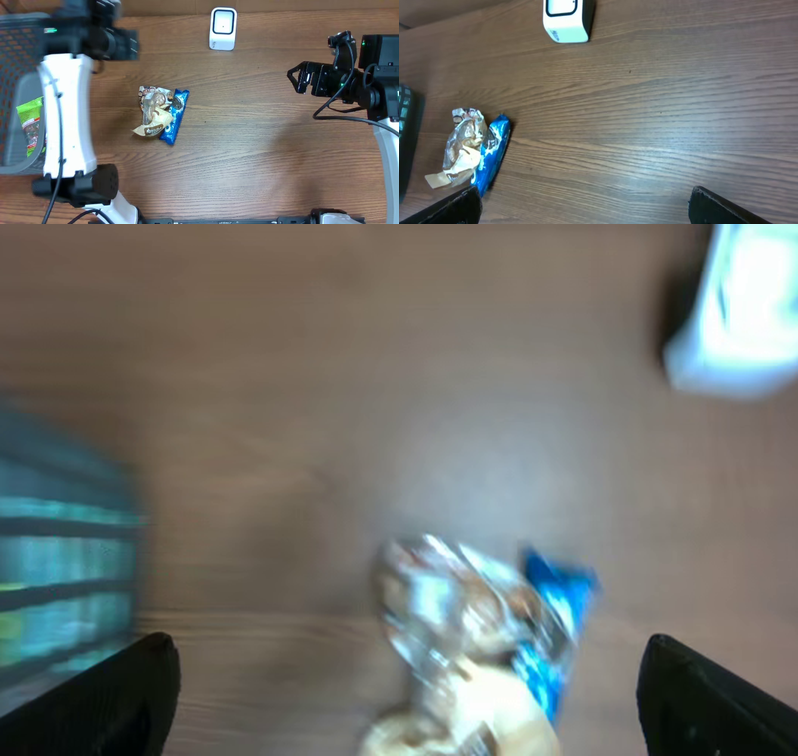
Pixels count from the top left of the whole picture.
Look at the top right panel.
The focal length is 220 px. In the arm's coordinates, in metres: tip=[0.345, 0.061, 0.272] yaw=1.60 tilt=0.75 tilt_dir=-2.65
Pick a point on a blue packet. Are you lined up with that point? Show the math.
Blue packet: at (493, 152)
Going straight down, the gripper lands at: (651, 175)
Error right in the image ~ -0.318 m
Error up in the image ~ 0.041 m
Image right, in the arm's axes = (cos(yaw), sin(yaw)) = (cos(1.60), sin(1.60)) = (-0.029, 1.000)
Image up, in the arm's axes = (-sin(yaw), cos(yaw)) = (-1.000, -0.029)
Move = error right * image right + error up * image up = -0.318 * (-0.029, 1.000) + 0.041 * (-1.000, -0.029) = (-0.032, -0.319) m
Target = tip + move = (0.345, 0.061) + (-0.032, -0.319) = (0.313, -0.258) m
Length of the move = sqrt((-0.032)**2 + (-0.319)**2) = 0.321 m
Lined up (within 0.02 m)? 0.321 >= 0.02, so no
